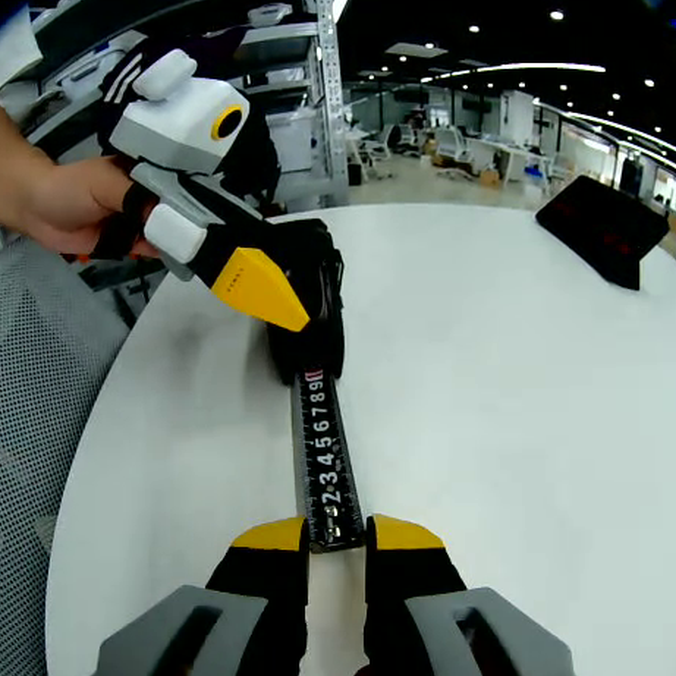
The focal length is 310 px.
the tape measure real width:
0.026 m.
